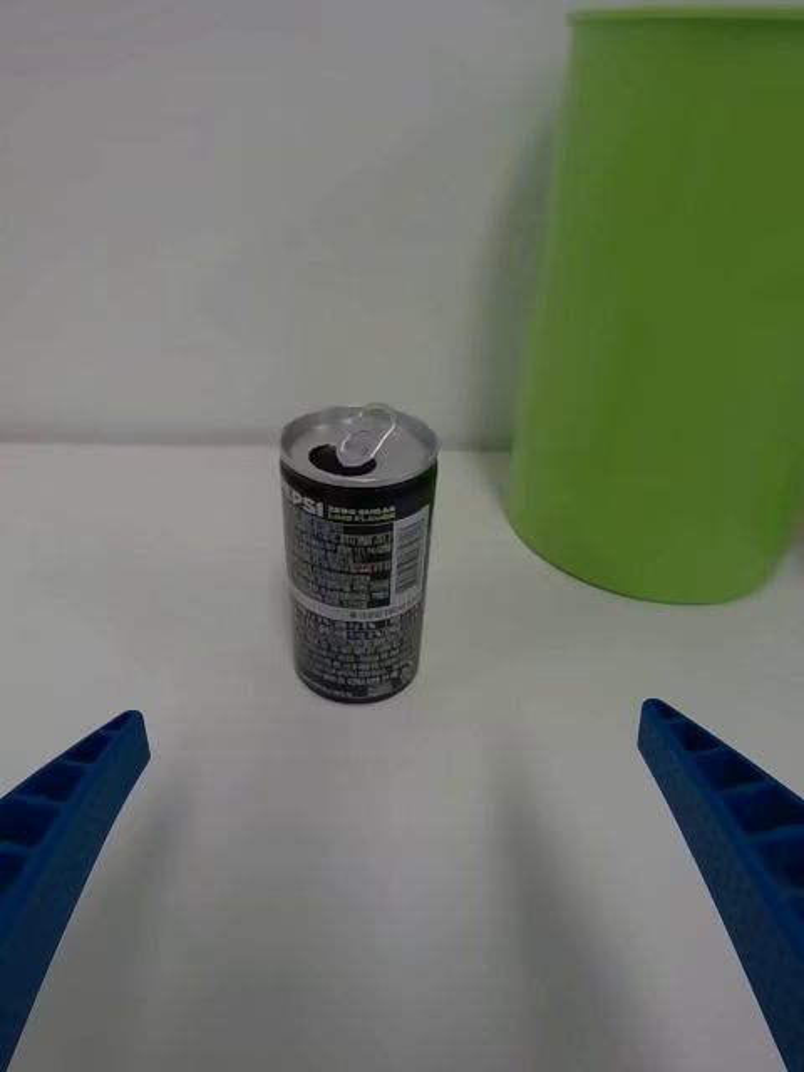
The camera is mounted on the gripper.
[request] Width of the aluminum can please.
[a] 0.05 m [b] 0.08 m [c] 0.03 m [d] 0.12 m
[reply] [a] 0.05 m
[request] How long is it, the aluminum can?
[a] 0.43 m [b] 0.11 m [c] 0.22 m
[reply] [b] 0.11 m
